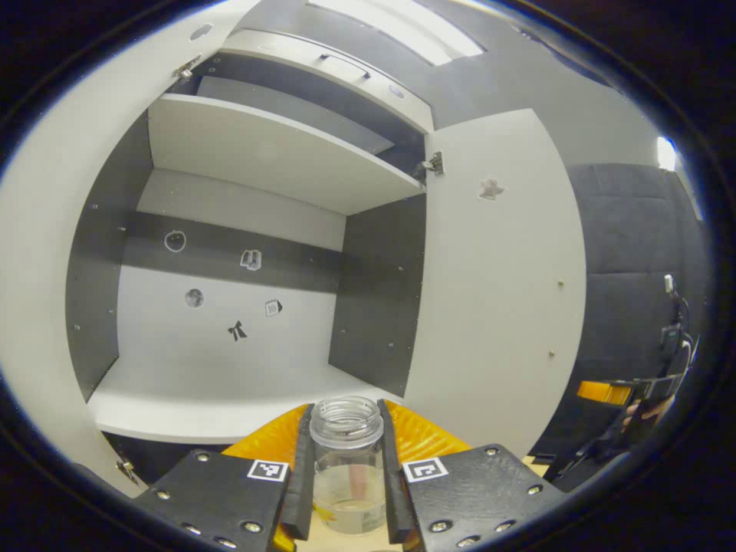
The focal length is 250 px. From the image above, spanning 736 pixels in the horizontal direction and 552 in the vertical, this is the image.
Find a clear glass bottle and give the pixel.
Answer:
(348, 459)

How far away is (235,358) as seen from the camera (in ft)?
1.478

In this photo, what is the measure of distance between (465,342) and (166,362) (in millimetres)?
556

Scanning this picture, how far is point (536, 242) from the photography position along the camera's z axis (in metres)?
0.283

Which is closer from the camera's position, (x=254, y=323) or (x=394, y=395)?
(x=394, y=395)

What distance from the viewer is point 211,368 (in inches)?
16.05

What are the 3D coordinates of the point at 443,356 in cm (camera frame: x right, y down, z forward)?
(12.4, 14.5, 36.1)

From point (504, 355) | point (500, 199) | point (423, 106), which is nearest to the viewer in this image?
point (504, 355)

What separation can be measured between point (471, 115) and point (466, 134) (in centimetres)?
9.0

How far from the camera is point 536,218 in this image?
0.286m

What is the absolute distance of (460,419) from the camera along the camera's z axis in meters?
0.300

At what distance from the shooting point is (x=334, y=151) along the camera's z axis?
359mm

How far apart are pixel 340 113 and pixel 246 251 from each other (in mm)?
412

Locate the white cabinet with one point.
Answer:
[215, 406]

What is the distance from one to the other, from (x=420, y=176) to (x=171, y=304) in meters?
0.591

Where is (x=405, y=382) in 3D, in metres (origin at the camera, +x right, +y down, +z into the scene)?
(0.074, 0.224, 0.413)

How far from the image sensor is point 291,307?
55.5cm

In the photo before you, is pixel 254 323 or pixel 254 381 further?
pixel 254 323

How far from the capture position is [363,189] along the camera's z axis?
507mm
